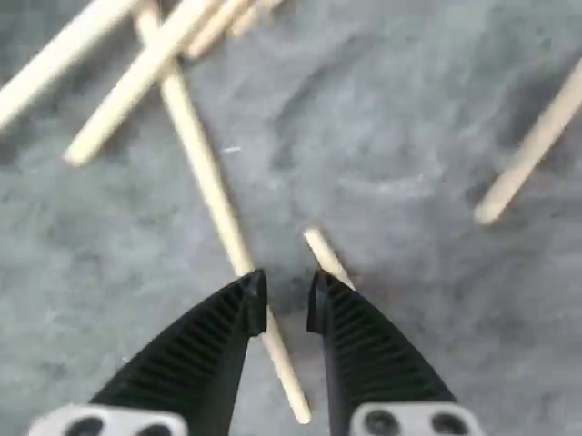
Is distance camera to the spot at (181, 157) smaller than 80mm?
no
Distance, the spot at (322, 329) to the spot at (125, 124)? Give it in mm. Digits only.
74
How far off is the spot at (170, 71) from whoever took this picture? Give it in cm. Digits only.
9.7
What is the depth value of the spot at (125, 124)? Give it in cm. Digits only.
10.4
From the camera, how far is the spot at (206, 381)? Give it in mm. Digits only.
86
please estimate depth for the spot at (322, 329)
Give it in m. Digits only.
0.111
